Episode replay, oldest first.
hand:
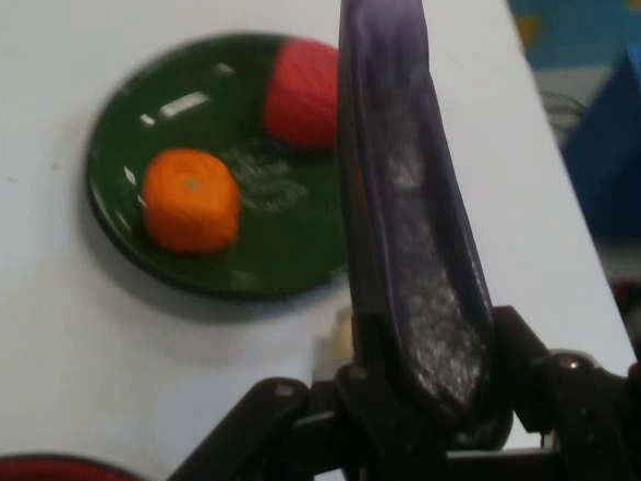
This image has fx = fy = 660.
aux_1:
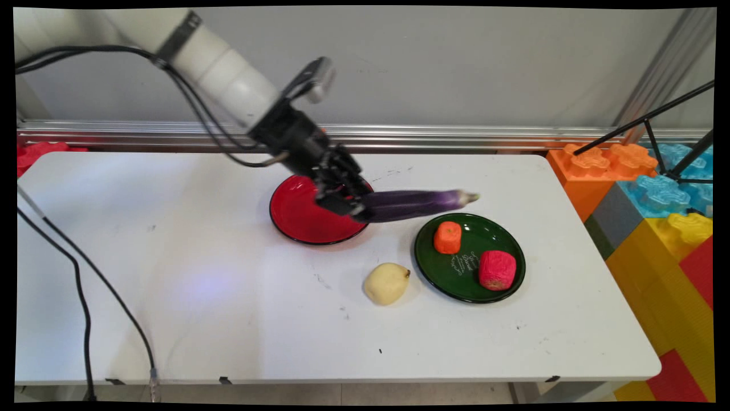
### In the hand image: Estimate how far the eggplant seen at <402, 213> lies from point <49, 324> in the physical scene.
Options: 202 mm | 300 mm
300 mm

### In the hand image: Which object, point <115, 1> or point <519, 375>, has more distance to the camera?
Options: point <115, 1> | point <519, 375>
point <115, 1>

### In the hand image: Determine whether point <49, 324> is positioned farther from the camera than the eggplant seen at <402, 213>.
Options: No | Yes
Yes

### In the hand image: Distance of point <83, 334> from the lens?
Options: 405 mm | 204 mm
405 mm

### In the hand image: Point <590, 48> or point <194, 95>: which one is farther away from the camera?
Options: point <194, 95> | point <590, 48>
point <590, 48>

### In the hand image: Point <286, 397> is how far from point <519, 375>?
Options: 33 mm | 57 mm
57 mm

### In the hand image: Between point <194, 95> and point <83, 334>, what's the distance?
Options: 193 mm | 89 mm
193 mm

